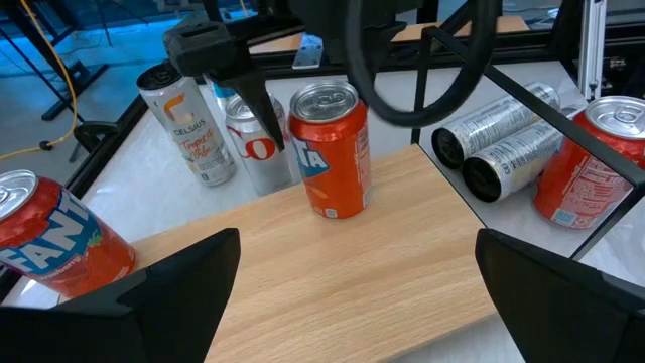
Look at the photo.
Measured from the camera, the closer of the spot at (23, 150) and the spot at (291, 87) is the spot at (291, 87).
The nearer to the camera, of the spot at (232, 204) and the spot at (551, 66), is the spot at (232, 204).
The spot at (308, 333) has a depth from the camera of 25.7 centimeters.
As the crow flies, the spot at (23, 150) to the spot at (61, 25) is 198.8 centimeters.
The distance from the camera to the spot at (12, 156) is 215.9 centimeters.
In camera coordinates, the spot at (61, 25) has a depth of 336.6 centimeters.
